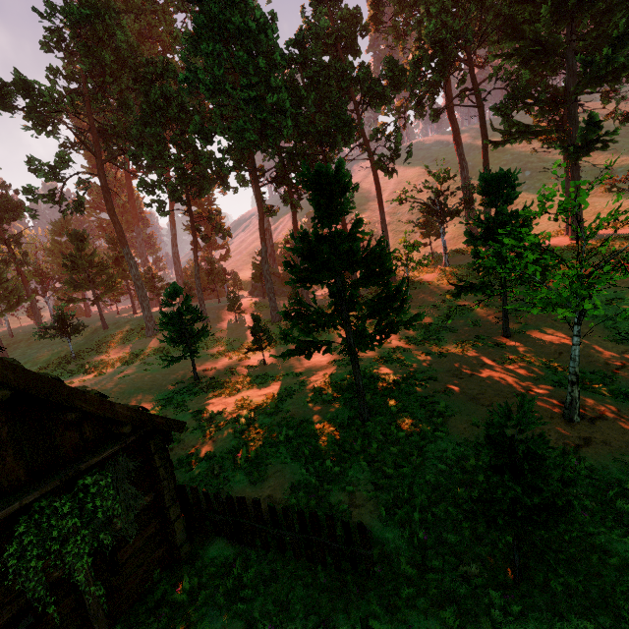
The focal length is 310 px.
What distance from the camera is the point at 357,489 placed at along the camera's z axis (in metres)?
8.62

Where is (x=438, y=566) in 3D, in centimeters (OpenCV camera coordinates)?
(246, 499, 623)

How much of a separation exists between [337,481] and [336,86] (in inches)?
1336

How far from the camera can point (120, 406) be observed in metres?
6.89

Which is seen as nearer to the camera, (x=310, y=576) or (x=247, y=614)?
(x=247, y=614)

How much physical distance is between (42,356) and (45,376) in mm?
35131

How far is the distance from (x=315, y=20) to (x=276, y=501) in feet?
130

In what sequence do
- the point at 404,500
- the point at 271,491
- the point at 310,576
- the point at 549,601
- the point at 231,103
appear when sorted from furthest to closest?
the point at 231,103 > the point at 271,491 > the point at 404,500 > the point at 310,576 > the point at 549,601

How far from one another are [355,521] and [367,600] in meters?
1.79

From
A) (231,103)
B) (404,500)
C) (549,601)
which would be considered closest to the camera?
(549,601)

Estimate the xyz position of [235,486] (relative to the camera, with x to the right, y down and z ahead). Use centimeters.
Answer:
(-250, 545, 994)

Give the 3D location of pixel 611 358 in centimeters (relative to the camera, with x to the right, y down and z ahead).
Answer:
(1298, 191, 1373)

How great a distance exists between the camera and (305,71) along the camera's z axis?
29.0 meters

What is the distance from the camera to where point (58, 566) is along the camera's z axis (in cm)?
588

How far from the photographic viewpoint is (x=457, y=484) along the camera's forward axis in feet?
26.6

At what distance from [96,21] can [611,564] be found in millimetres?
44635

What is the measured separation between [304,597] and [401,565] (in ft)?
6.87

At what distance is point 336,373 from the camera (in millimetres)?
16141

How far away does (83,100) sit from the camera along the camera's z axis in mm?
30484

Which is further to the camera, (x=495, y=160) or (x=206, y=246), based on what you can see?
(x=495, y=160)

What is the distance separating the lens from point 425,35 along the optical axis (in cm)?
2395

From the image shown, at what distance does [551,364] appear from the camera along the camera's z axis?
46.0 feet

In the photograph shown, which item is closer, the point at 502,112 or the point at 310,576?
the point at 310,576
